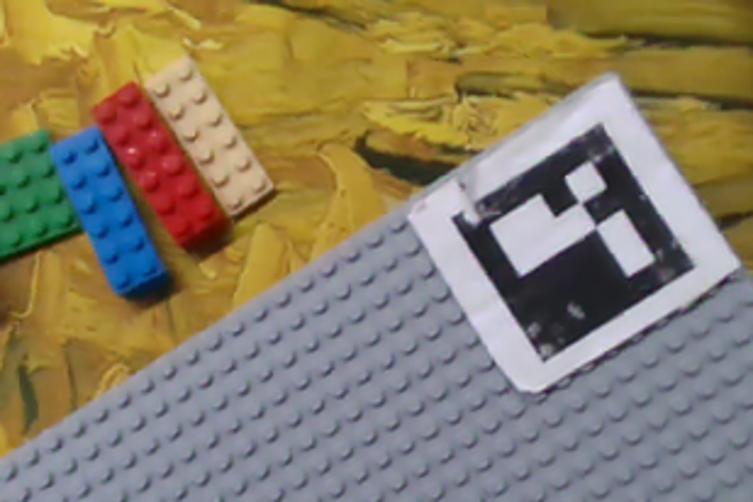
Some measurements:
<question>From the middle of the image, which direction, left or right, should a sideways sweep go so that it reaches the border having never met the blue brick at (84, 159)?</question>
<answer>Right.</answer>
<question>If the grey baseplate and the blue brick at (84, 159) were both pushed rightward across the camera's view, which of the blue brick at (84, 159) or the grey baseplate would be in the lead?</question>
<answer>The grey baseplate.</answer>
